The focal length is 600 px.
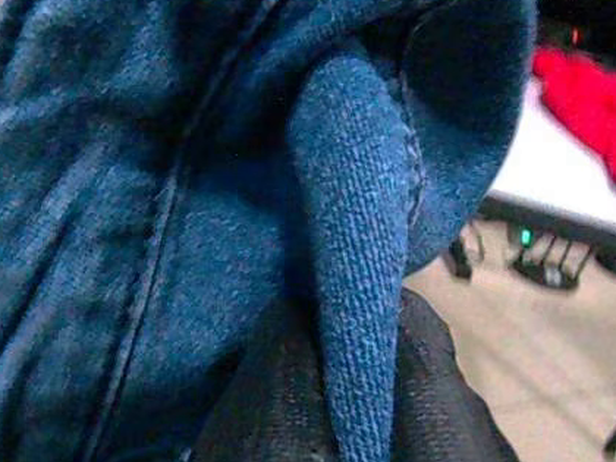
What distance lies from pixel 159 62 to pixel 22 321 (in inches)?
1.88

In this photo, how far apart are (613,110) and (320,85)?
568 mm

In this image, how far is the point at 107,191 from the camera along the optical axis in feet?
0.307

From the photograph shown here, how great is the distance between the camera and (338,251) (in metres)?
0.068

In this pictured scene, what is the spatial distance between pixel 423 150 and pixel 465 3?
2.3cm

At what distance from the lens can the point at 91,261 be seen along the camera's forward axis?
0.096 meters

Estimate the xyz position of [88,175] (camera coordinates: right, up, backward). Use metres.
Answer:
(-0.034, 0.009, -0.092)

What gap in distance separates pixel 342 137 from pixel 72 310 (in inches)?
2.16

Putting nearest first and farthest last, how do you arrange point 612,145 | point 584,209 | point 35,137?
1. point 35,137
2. point 584,209
3. point 612,145

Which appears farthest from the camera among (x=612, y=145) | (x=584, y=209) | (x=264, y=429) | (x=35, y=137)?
(x=612, y=145)

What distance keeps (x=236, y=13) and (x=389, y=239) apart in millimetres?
40

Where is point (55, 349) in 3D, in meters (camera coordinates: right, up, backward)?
(-0.043, -0.020, -0.098)

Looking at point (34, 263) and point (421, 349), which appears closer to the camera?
point (421, 349)

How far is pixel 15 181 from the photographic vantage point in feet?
0.276

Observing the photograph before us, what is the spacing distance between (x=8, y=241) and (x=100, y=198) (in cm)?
1.6

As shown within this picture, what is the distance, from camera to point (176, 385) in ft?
0.323

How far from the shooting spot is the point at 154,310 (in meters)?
0.100

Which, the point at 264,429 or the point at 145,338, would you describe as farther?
the point at 145,338

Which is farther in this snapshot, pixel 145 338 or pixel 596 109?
pixel 596 109

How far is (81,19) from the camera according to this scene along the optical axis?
0.080m

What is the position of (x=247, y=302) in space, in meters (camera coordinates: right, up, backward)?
(-0.010, -0.012, -0.095)

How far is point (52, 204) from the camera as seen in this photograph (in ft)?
0.301

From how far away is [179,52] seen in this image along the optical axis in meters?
0.086
